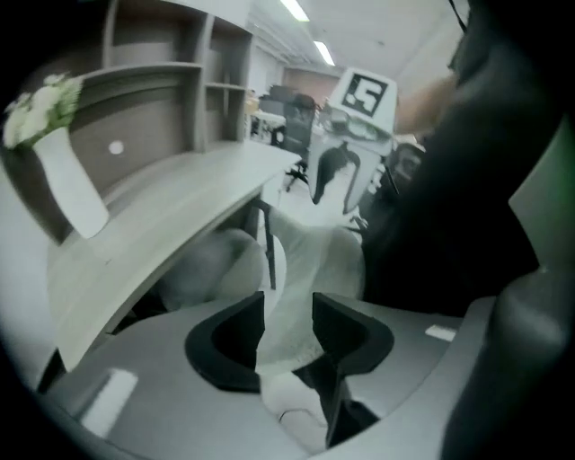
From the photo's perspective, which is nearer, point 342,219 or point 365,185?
point 365,185

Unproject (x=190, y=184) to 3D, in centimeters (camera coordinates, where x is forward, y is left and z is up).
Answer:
(34.2, 28.4, 13.0)

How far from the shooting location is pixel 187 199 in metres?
0.300

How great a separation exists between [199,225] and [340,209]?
181.0cm

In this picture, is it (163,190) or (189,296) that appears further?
(189,296)

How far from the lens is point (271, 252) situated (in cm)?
66.1

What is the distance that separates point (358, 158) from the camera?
17.3 centimetres

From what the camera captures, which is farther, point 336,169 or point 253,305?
point 336,169

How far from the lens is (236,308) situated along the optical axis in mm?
71

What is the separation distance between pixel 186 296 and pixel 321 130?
281.3 cm

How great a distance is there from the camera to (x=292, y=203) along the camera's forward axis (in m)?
1.652

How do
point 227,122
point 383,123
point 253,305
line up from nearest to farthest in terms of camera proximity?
point 253,305 → point 383,123 → point 227,122

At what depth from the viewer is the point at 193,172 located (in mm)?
387

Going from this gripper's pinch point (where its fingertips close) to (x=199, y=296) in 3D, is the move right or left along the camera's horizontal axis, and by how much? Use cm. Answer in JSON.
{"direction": "left", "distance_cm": 31.9}

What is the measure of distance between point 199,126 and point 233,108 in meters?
0.275

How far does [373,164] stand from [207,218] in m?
0.327

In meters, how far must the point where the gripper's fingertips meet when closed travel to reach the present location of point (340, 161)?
0.209

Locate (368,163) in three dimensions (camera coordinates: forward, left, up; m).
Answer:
(0.165, -0.116, 0.092)

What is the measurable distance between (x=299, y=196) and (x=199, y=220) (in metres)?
1.623

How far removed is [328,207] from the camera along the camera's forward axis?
5.802ft

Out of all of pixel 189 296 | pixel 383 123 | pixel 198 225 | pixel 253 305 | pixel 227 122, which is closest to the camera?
pixel 253 305

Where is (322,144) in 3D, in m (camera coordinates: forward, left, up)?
(0.193, -0.058, 0.136)

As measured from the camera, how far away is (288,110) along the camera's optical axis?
4.560 ft

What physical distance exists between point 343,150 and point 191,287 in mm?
588

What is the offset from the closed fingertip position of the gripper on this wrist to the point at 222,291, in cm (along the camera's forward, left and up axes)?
(32.3, 23.9, -17.3)

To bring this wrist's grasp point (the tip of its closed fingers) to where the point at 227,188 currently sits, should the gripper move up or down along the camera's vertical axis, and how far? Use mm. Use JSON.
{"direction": "up", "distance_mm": 170}

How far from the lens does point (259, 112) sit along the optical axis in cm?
232.9
